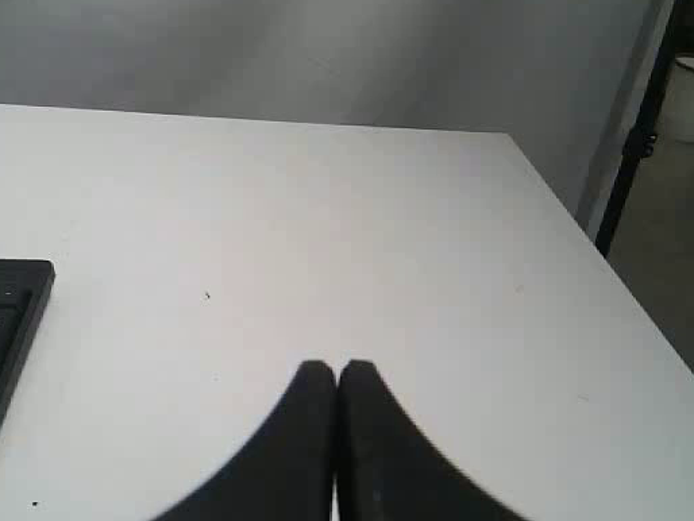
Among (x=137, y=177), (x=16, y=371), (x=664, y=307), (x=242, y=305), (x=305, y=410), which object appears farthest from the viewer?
(x=664, y=307)

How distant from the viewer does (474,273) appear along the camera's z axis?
1.518 feet

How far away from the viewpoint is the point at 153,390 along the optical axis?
1.104ft

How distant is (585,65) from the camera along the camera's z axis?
84.8 centimetres

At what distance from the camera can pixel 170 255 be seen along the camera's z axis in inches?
17.18

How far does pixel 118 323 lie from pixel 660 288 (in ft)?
5.879

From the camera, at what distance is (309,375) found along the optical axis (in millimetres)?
108

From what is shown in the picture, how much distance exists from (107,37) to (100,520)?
65.2cm

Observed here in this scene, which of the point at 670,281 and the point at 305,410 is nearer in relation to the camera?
the point at 305,410

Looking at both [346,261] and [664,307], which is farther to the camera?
[664,307]

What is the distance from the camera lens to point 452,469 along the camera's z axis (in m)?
0.081

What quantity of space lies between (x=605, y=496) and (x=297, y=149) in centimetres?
38.8

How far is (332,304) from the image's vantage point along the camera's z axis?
16.27 inches

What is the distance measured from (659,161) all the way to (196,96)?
7.386 ft

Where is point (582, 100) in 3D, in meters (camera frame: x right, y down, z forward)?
(0.303, -0.206, 0.872)

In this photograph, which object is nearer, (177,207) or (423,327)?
(423,327)

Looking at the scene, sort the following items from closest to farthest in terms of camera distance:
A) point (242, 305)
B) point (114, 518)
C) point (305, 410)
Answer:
point (305, 410) → point (114, 518) → point (242, 305)

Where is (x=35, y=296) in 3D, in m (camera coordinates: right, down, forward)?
(-0.169, 0.019, 0.358)

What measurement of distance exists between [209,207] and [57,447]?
23.2cm

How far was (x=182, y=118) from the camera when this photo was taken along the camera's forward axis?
0.626 metres

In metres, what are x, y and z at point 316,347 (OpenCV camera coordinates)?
(-0.017, 0.050, 0.378)

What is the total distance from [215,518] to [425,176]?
1.744 feet

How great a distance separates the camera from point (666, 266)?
1967 mm
